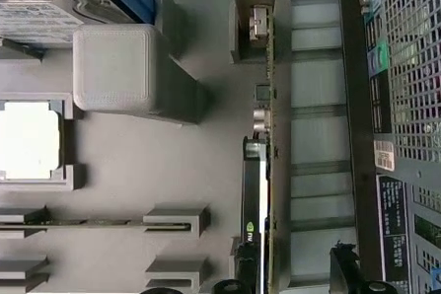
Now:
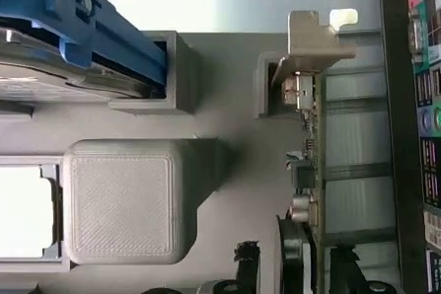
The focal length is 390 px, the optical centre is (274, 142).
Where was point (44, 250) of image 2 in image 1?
[51, 171]
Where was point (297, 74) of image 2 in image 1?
[254, 7]
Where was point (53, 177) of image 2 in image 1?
[60, 111]
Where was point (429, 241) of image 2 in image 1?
[377, 165]
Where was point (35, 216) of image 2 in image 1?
[43, 142]
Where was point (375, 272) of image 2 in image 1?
[335, 198]
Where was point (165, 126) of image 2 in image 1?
hidden
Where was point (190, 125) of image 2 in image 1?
hidden
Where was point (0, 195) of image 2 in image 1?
[15, 125]
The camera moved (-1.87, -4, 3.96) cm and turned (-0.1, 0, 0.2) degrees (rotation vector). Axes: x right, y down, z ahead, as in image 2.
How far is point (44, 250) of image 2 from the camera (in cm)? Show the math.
In image 1: (51, 171)
Lens distortion: small
With the camera's turn undone = (51, 171) rotated by (0.1, 0, -0.2) degrees = (51, 171)
Shift in y = 171 - 250 = -79 px
Pixels from centre = 171 - 142 = 29 px
Depth = (focal length * move down - pixels from centre * move ahead) / shift = (390 * (-4) - 29 * 3.96) / (-79) = (-1560 - 114.84) / (-79) = -1674.84 / (-79) = 21.2 cm
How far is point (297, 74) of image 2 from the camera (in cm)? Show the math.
In image 1: (254, 7)
Lens distortion: small
With the camera's turn undone = (254, 7) rotated by (0.1, 0, -0.2) degrees = (254, 6)
Shift in y = 6 - 74 = -68 px
Pixels from centre = 6 - 142 = -136 px
Depth = (focal length * move down - pixels from centre * move ahead) / shift = (390 * (-4) - (-136) * 3.96) / (-68) = (-1560 - (-538.56)) / (-68) = -1021.44 / (-68) = 15.0 cm
